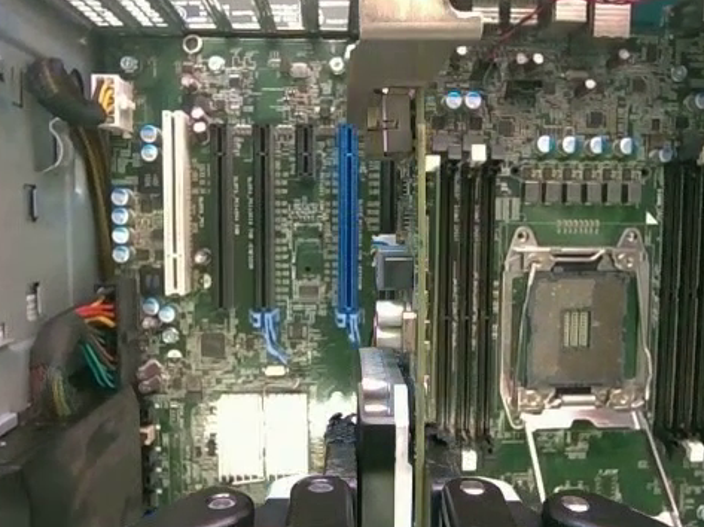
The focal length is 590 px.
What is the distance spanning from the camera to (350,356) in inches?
11.55

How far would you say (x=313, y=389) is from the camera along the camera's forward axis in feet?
0.966

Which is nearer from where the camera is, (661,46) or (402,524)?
(402,524)

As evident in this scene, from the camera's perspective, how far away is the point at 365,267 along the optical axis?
290 millimetres

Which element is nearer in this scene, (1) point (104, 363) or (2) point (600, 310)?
(1) point (104, 363)

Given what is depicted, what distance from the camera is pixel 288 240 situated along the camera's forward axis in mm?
289

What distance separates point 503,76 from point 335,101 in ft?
0.273

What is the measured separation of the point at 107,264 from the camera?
285 mm

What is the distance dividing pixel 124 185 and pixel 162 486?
15.2 cm

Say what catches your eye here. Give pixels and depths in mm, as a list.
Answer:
- gpu [386, 402]: 133 mm
- open processor socket [575, 329]: 296 mm
- green motherboard [299, 255]: 290 mm

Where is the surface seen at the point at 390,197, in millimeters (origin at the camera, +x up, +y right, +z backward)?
(32, 19, -287)

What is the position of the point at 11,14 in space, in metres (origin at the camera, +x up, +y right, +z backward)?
(0.090, -0.123, -0.210)

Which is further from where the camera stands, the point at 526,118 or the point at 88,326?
the point at 526,118

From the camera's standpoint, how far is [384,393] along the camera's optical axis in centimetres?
13.5

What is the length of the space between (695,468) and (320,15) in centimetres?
29.6

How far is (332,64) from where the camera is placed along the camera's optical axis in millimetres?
283

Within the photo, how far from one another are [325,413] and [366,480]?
171 mm

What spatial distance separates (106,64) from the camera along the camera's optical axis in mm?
280
